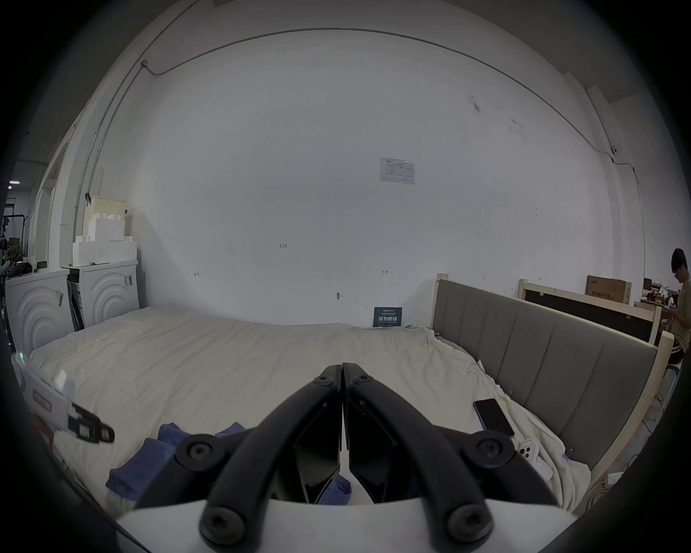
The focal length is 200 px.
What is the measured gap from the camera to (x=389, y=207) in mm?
1176

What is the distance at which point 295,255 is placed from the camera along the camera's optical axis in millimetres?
1188

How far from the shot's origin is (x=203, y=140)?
1058 millimetres

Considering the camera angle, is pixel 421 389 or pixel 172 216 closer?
pixel 421 389

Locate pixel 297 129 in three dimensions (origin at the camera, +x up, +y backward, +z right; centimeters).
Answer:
(96.8, -109.2, -32.0)

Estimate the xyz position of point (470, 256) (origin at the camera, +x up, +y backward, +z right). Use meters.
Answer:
(0.140, -1.225, 0.847)

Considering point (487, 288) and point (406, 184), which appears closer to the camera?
point (406, 184)

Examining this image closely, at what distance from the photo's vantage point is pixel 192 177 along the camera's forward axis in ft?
3.585

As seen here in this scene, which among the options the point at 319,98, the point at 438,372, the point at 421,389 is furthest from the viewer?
the point at 319,98

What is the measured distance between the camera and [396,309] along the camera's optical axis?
1243 mm

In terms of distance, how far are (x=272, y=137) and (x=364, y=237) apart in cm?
91.1

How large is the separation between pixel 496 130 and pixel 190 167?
8.110ft

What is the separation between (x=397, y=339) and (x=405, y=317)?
29.7 centimetres

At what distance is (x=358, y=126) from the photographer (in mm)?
1105

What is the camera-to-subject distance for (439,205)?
3.878 feet

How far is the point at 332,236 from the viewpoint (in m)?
1.183

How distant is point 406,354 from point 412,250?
2.140 ft

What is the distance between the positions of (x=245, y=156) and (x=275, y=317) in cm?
108.5

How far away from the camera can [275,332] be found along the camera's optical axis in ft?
3.356

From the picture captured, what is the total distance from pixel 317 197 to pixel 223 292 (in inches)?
33.77

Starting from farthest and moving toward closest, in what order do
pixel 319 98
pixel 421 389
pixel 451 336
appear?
pixel 319 98 → pixel 451 336 → pixel 421 389

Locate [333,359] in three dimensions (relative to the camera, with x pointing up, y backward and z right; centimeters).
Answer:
(-32.9, -77.5, -4.8)
